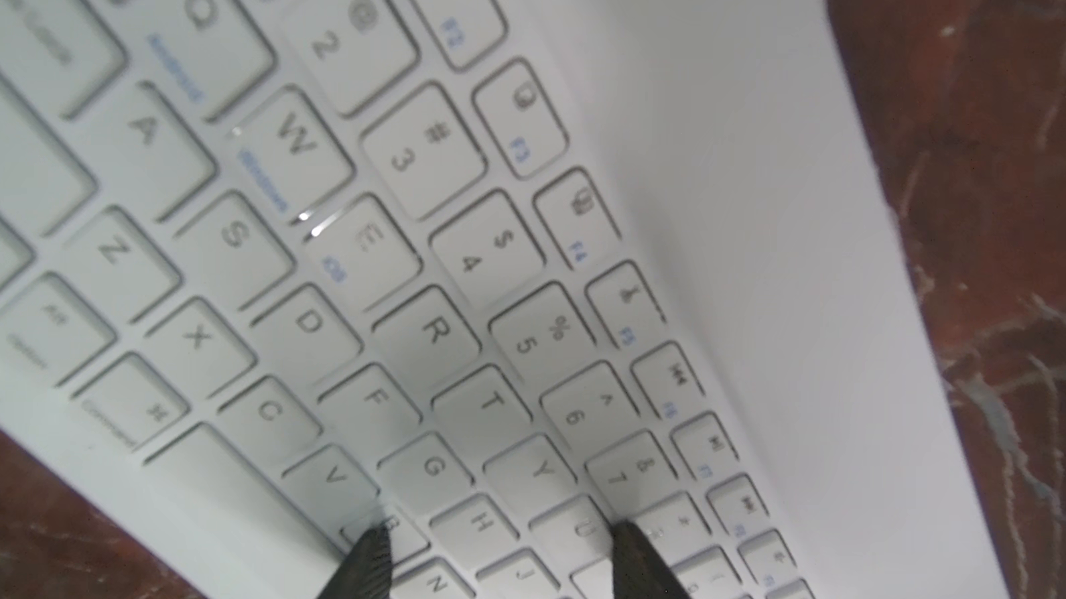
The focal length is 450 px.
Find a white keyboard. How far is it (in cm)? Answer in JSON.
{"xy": [232, 173], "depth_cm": 6.7}
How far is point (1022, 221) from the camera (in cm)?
7.7
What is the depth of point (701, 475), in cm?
8.8
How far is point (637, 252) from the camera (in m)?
0.073
